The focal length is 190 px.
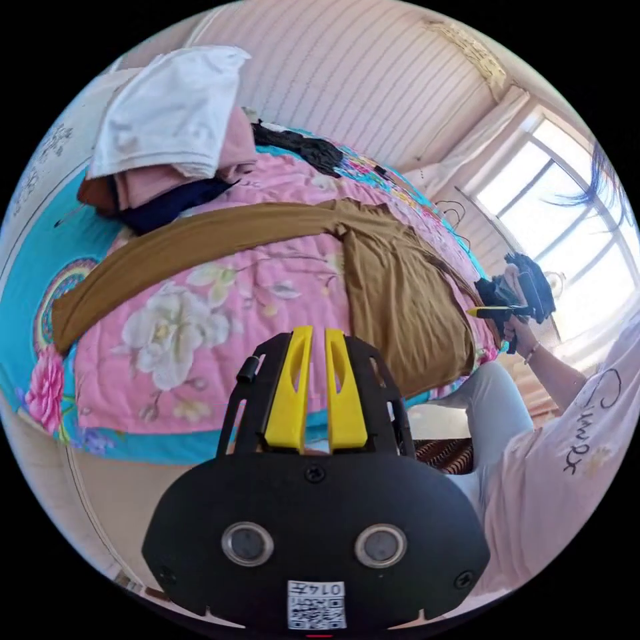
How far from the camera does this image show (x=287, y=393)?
0.077 metres

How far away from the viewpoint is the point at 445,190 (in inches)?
66.53

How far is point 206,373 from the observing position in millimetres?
193

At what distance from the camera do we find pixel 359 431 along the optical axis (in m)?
0.063

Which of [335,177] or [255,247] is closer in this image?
[255,247]

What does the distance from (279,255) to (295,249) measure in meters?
0.040

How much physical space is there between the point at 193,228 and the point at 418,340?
19.28 inches

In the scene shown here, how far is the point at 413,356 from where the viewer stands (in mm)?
359

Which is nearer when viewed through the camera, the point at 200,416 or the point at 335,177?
the point at 200,416

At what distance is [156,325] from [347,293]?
0.306m

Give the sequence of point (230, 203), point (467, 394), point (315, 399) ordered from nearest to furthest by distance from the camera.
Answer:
point (315, 399)
point (230, 203)
point (467, 394)

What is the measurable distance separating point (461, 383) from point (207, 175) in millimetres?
794

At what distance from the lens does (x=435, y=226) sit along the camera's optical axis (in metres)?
0.987

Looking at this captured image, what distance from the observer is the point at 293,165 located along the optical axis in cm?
53.5

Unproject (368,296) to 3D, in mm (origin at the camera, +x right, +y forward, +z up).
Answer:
(90, 361, 60)

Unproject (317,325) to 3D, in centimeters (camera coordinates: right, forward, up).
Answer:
(-0.9, 28.6, 0.3)

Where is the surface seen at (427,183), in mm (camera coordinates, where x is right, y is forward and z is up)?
(1275, 1678, 1750)

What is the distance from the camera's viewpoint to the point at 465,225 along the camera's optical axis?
1615mm

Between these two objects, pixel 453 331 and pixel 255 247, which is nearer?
pixel 255 247

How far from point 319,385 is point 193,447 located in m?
0.196

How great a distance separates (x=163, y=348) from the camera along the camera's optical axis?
0.176 metres

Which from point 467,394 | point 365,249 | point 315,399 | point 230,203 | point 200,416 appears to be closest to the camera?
point 200,416

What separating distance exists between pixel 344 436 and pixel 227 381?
189mm
